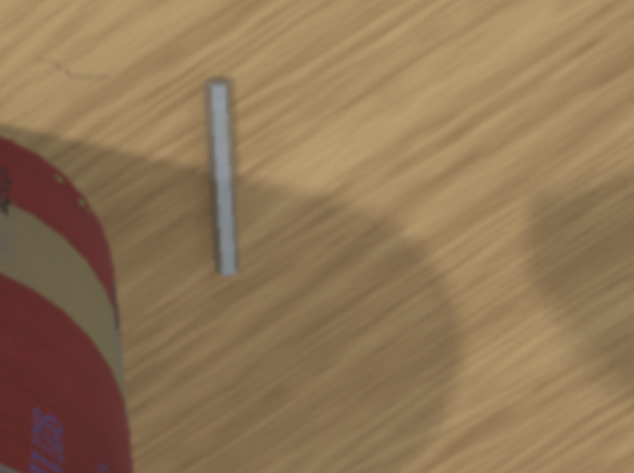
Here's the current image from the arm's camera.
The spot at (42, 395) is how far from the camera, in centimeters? About 14 centimeters.
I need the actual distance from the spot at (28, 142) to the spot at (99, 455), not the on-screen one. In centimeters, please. About 8 centimeters.
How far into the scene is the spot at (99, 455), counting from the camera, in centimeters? About 15 centimeters.
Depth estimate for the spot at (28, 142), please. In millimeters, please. About 212 millimeters.
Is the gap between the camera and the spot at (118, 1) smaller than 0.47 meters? Yes.
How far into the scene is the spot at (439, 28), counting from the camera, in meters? About 0.22 meters.
